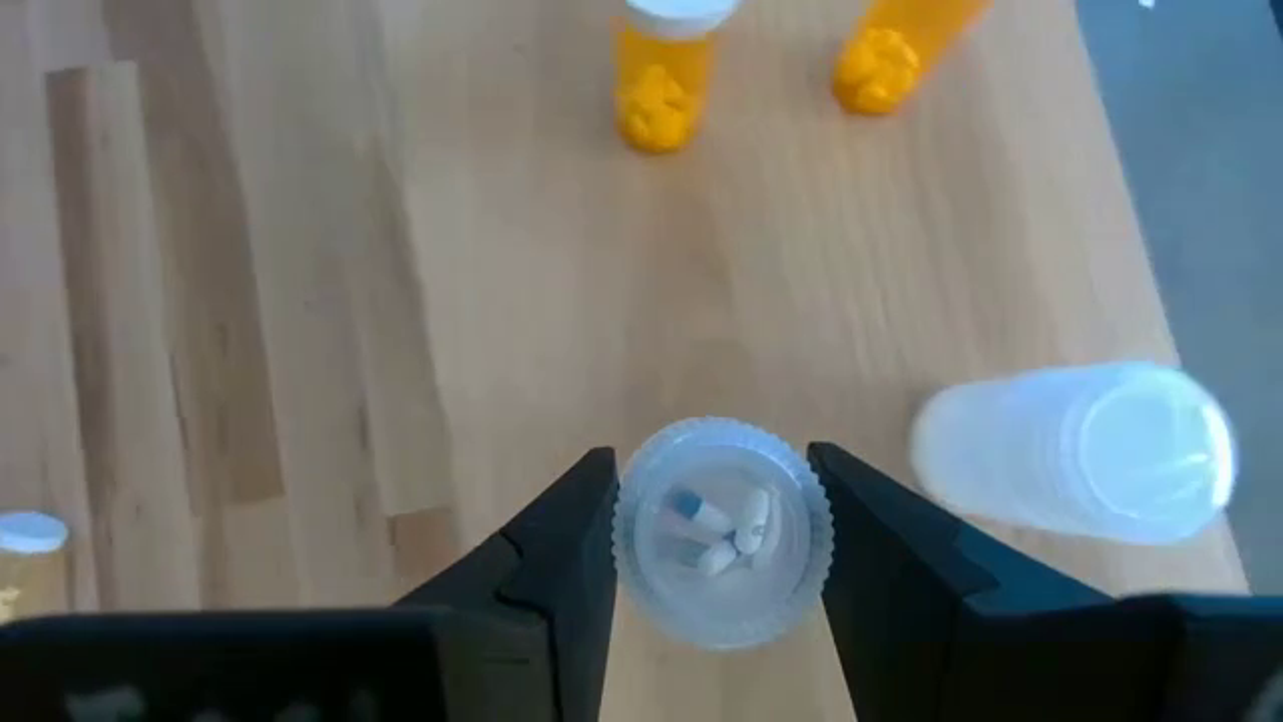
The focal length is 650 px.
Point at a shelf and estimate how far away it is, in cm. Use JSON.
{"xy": [281, 301], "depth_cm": 31.4}
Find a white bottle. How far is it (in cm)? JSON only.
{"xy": [1071, 452], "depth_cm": 10.9}
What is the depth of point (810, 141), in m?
0.182
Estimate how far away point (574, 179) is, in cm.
17.6
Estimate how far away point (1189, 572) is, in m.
0.173
